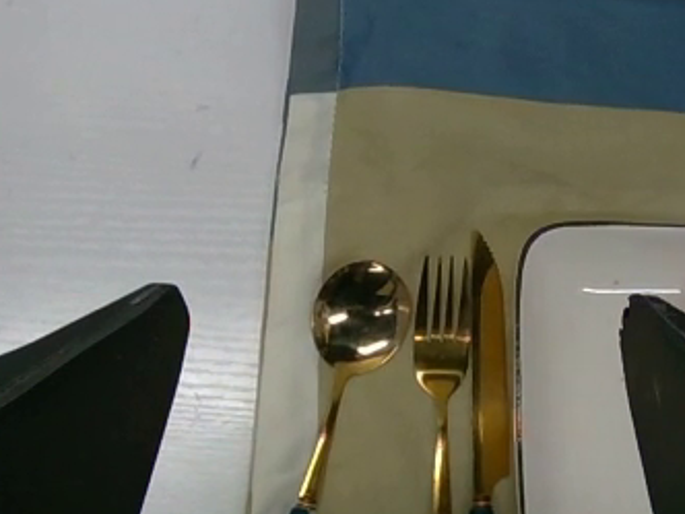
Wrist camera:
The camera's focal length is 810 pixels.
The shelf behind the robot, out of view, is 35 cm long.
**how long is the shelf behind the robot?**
35 cm

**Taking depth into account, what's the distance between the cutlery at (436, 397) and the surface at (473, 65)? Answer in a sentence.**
The Euclidean distance from the cutlery at (436, 397) to the surface at (473, 65) measures 151 mm.

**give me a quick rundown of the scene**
A place setting is laid out on a cloth that covers part of a pale table, with a spoon, fork and knife lined up next to a dish. Two dark gripper fingers come in from the left and right edges.

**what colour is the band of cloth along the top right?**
The band at the top right is blue.

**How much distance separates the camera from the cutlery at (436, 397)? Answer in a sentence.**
Looking through the camera, the cutlery at (436, 397) is about 340 mm away.

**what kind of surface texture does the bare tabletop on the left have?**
It has fine, faint streaks running across it, like a painted wood grain.

